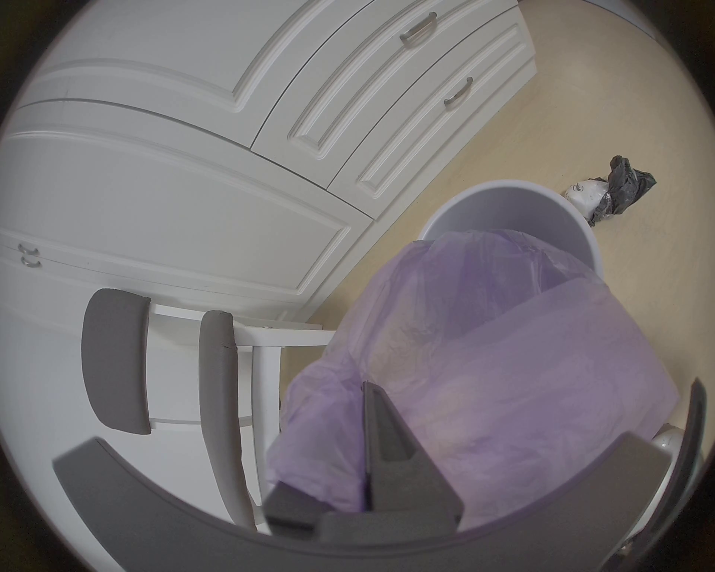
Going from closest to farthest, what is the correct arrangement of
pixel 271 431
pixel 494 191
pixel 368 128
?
pixel 494 191, pixel 271 431, pixel 368 128

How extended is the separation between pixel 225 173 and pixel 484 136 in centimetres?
66.4

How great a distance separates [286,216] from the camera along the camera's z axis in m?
0.42

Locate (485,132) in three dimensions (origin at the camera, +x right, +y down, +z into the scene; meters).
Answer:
(0.373, -0.448, 0.401)

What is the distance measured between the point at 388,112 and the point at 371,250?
1.337 ft

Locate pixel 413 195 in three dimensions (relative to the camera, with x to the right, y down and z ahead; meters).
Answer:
(0.167, -0.272, 0.528)

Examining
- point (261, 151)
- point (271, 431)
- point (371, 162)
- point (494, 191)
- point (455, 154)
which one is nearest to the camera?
point (494, 191)

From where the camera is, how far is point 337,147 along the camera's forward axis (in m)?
0.34

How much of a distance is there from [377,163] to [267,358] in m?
0.46

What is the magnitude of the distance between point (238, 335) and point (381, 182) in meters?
0.45

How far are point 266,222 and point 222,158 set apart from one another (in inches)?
6.78

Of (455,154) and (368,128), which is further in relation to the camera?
(455,154)

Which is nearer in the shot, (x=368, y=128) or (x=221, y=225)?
(x=368, y=128)

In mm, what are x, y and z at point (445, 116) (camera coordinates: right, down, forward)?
(219, -419, 352)

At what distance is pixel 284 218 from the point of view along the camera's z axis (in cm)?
42.3

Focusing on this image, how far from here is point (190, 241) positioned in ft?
1.15

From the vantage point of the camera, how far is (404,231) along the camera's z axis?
563 mm

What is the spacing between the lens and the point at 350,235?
554mm

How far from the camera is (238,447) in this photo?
0.570 ft

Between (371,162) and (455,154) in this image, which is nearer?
(371,162)

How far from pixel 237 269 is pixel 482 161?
2.395 ft

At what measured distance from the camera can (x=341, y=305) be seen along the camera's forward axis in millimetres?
705

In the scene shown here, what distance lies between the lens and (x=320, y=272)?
2.037 ft
